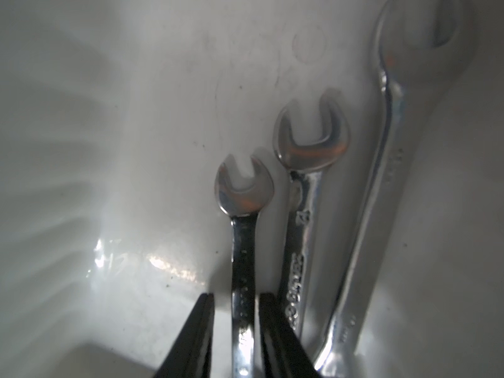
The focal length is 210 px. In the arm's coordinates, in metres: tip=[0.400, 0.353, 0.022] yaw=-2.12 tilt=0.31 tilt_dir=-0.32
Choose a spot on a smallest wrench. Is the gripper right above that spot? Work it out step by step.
Smallest wrench: at (243, 188)
Going straight down, the gripper lands at: (225, 300)
Offset right in the picture ≈ 0.006 m
Offset up in the picture ≈ 0.051 m
Picture right, in the arm's axes = (cos(yaw), sin(yaw)) = (cos(-2.12), sin(-2.12)) = (-0.522, -0.853)
Picture up, in the arm's axes = (-sin(yaw), cos(yaw)) = (0.853, -0.522)
Move = offset right × picture right + offset up × picture up = 0.006 × (-0.522, -0.853) + 0.051 × (0.853, -0.522) = (0.040, -0.032) m
Goal = tip + move = (0.400, 0.353) + (0.040, -0.032) = (0.440, 0.321) m
Length of the move = √(0.040² + (-0.032)²) = 0.051 m
Lined up (within 0.02 m)? 0.051 ≥ 0.02, so no
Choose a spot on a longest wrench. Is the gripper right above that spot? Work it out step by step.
Longest wrench: at (390, 137)
Going straight down, the gripper lands at: (225, 300)
Offset right in the picture ≈ 0.058 m
Offset up in the picture ≈ 0.070 m
Picture right, in the arm's axes = (cos(yaw), sin(yaw)) = (cos(-2.12), sin(-2.12)) = (-0.522, -0.853)
Picture up, in the arm's axes = (-sin(yaw), cos(yaw)) = (0.853, -0.522)
Move = offset right × picture right + offset up × picture up = 0.058 × (-0.522, -0.853) + 0.070 × (0.853, -0.522) = (0.029, -0.086) m
Goal = tip + move = (0.400, 0.353) + (0.029, -0.086) = (0.429, 0.267) m
Length of the move = √(0.029² + (-0.086)²) = 0.091 m
Lined up (within 0.02 m)? 0.091 ≥ 0.02, so no
